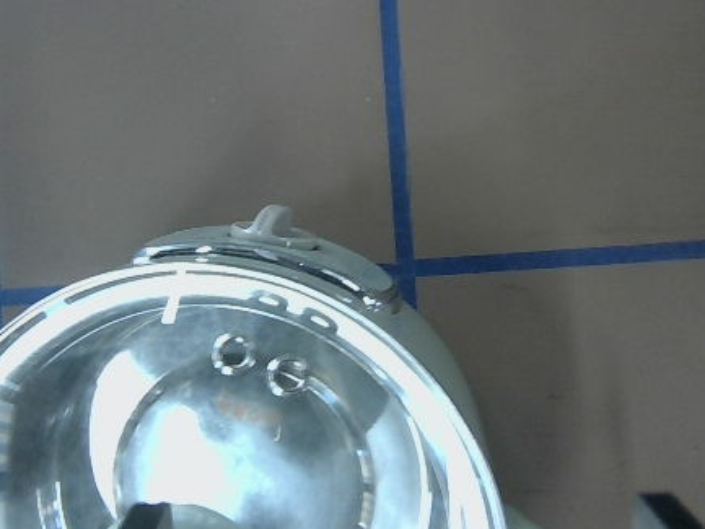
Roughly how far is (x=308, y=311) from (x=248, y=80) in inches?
7.01

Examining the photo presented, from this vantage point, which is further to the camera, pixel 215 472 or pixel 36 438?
pixel 215 472

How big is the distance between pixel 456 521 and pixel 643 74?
10.20 inches

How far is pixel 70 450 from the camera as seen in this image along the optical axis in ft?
1.194

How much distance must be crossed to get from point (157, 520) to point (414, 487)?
0.786 feet

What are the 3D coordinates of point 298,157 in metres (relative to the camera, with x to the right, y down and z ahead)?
(-0.030, -0.061, 0.421)

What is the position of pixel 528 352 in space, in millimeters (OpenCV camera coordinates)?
(97, 49, 420)

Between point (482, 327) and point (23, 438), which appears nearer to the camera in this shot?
point (23, 438)

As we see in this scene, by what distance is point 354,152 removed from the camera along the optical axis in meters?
0.419

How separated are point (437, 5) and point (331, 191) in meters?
0.118

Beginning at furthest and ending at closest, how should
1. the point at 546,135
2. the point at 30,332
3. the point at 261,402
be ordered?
the point at 546,135 > the point at 261,402 > the point at 30,332

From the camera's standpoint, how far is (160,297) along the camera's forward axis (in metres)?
0.305

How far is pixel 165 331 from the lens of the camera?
354 mm

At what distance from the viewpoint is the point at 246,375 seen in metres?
0.381

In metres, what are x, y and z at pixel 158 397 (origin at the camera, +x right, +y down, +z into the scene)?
(-0.098, 0.067, 0.382)

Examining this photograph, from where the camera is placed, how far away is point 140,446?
38.6 centimetres

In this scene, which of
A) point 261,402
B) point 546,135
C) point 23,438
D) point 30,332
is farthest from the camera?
point 546,135

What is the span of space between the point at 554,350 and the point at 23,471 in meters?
0.275

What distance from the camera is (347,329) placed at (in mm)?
292

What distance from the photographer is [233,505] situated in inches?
15.35

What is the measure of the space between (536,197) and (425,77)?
90mm

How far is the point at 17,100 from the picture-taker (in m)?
0.428
